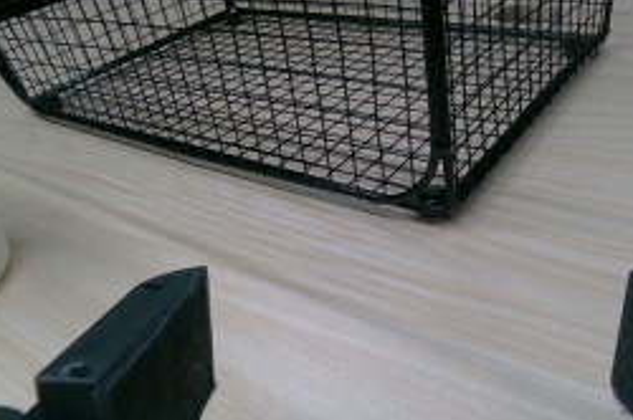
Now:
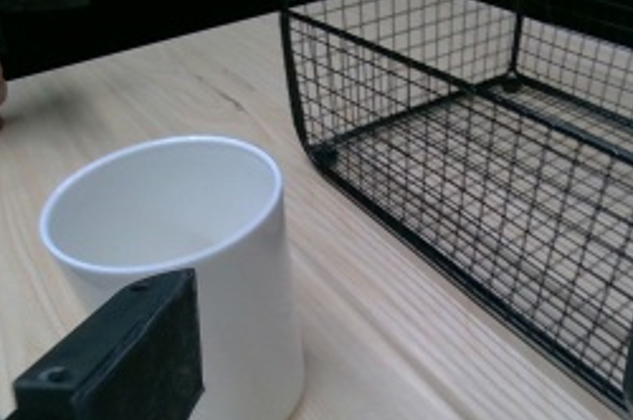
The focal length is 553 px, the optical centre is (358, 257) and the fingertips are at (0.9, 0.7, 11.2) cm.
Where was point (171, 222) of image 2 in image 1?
out of view
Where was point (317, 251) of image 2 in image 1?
[37, 170]
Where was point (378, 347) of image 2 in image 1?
[92, 217]
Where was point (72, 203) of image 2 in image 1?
out of view
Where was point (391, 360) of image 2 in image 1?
[105, 221]
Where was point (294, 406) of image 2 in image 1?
out of view
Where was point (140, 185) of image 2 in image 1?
out of view
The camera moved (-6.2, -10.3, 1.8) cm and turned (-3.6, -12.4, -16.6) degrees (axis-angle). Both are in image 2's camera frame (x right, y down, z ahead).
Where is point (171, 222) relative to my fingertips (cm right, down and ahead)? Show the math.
Same point in image 1: out of view, so can't triangulate
Depth by eye ~ 21.1 cm
Right of the camera = (x - centre x) * depth / focal length = (171 - 358) * 21.1 / 553 = -7.1 cm
Down from the camera = (y - centre y) * depth / focal length = (222 - 257) * 21.1 / 553 = -1.3 cm
From the fingertips = (right, down, depth) - fingertips = (-7.1, -1.3, 21.1) - (0.9, 0.7, 11.2) = (-8.0, -2.0, 9.9) cm
Is that point where the fingertips would close? no
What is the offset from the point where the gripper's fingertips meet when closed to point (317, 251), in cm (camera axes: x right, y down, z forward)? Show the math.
Same point in image 1: (37, 170)
Lens distortion: small
Corrected for the turn = (37, 170) rotated by (3.6, 12.4, 16.6) degrees = (215, 78)
Shift in y = 78 - 251 = -173 px
Pixels from centre = 78 - 257 = -179 px
Depth = (focal length * move down - pixels from centre * move ahead) / shift = (553 * (-10.3) - (-179) * 1.8) / (-173) = (-5695.9 - (-322.2)) / (-173) = -5373.7 / (-173) = 31.1 cm
Right of the camera = (x - centre x) * depth / focal length = (317 - 358) * 31.1 / 553 = -2.3 cm
Down from the camera = (y - centre y) * depth / focal length = (251 - 257) * 31.1 / 553 = -0.3 cm
From the fingertips = (right, down, depth) - fingertips = (-2.3, -0.3, 31.1) - (0.9, 0.7, 11.2) = (-3.2, -1.0, 19.9) cm
Is that point where the fingertips would close? no
